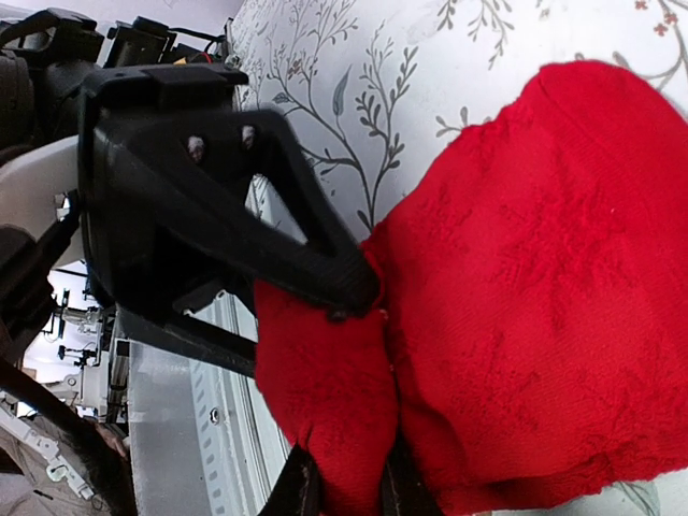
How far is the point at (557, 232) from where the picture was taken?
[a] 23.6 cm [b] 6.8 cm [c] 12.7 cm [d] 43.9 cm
b

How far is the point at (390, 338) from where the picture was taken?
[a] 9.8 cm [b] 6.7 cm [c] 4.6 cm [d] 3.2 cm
a

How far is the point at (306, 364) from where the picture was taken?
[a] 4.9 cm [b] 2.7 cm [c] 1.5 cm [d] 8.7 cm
d

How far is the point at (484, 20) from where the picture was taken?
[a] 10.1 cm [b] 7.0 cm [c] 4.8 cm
a

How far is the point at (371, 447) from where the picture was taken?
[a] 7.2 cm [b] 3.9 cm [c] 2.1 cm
a

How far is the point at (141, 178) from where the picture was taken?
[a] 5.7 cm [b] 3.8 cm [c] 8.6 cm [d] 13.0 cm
c

